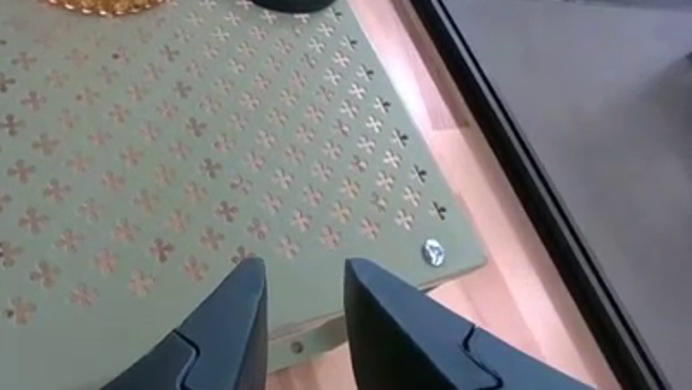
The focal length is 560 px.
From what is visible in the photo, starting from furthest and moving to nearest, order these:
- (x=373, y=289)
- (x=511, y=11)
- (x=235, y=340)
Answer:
(x=511, y=11) → (x=373, y=289) → (x=235, y=340)

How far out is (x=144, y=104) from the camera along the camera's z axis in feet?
0.584

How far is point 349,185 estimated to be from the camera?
0.202 m

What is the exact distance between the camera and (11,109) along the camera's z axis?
15.5 centimetres

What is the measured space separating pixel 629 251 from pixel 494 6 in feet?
3.381

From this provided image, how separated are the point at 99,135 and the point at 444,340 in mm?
132

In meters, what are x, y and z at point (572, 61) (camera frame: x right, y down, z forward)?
(0.862, -0.518, 2.316)

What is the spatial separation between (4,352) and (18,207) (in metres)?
0.039

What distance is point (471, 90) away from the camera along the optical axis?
48.2 cm

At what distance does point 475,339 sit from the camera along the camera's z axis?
7.6cm

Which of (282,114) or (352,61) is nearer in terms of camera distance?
(282,114)

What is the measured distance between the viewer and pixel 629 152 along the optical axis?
7.133ft

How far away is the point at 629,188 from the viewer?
206.8 centimetres

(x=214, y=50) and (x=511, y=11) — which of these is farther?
(x=511, y=11)

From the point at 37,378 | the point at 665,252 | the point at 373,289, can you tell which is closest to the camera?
the point at 373,289

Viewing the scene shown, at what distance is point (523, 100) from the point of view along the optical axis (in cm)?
205.1

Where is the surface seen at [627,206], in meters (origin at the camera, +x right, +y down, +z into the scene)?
(0.923, 0.037, 2.014)

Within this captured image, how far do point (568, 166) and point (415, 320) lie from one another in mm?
2034

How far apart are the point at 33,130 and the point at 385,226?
0.118 m

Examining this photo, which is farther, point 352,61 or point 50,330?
point 352,61

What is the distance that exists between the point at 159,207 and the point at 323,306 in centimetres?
5.8

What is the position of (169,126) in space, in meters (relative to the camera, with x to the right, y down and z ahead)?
(-0.058, -0.022, 0.178)

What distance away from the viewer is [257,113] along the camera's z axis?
19.8cm
